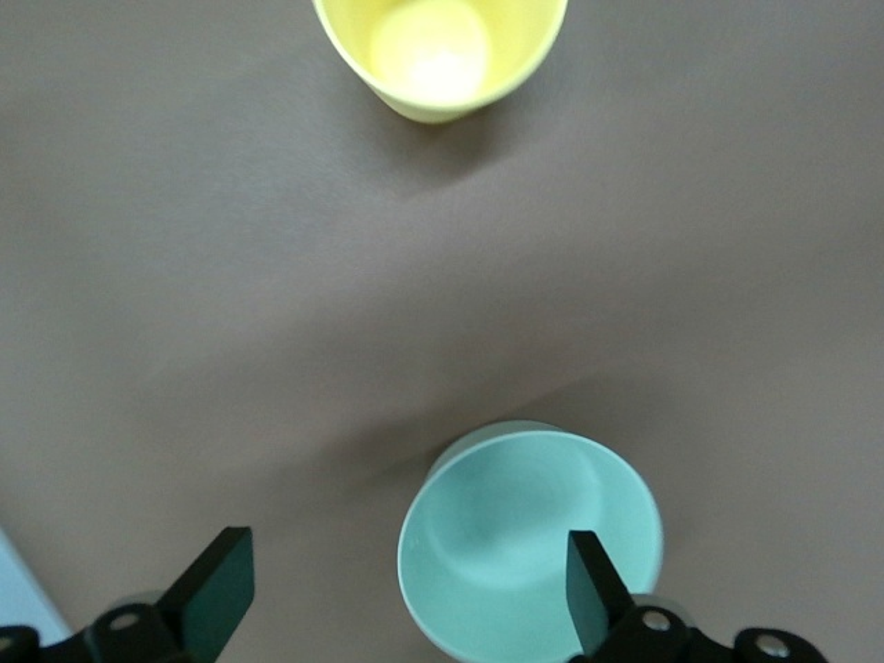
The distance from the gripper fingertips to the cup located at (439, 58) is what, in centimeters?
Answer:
19.4
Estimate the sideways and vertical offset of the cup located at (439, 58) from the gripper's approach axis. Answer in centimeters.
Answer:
right by 0.7, up by 17.6
